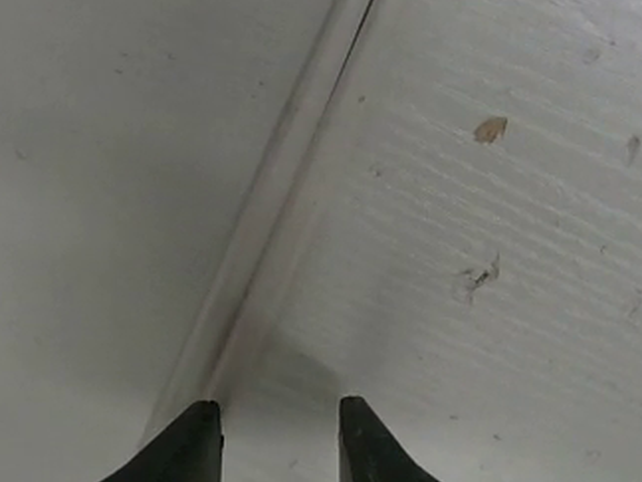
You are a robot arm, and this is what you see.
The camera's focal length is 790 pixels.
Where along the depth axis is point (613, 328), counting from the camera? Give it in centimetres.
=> 14.7 centimetres
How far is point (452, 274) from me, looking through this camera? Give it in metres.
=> 0.145 metres
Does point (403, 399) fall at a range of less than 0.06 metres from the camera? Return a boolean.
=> false
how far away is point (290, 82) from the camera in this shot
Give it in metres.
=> 0.137 metres
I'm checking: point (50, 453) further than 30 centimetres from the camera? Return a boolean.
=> false
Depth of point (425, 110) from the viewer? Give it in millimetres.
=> 137 millimetres
